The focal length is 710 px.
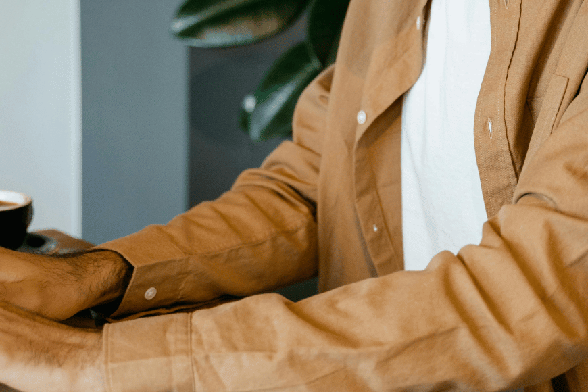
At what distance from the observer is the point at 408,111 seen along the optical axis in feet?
3.33

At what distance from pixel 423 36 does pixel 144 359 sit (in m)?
0.62

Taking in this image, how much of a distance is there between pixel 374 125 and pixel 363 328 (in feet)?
1.60

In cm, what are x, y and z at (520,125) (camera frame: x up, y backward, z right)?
(8, -78, 25)

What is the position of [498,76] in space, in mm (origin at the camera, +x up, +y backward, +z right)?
(133, -789, 227)

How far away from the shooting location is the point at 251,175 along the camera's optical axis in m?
1.09

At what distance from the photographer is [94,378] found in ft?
1.87

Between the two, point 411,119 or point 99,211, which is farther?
point 99,211

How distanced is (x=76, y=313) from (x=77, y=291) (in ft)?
0.13

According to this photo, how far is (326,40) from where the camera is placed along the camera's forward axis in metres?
1.69

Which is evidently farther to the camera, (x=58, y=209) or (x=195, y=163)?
(x=58, y=209)

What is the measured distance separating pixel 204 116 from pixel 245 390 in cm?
151

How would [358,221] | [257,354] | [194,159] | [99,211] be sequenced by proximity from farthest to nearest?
[99,211], [194,159], [358,221], [257,354]

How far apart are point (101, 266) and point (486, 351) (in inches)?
17.2

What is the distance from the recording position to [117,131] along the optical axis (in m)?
2.27

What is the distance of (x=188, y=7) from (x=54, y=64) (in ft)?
2.91

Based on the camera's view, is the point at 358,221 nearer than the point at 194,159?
Yes

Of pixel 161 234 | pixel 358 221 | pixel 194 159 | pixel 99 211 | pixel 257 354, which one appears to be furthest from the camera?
pixel 99 211

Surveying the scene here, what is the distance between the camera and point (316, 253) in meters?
1.08

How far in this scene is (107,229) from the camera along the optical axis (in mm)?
2413

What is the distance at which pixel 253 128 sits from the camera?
5.92ft

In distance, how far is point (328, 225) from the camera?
106 cm

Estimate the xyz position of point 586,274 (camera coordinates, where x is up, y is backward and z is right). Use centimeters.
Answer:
(-7, -60, 25)
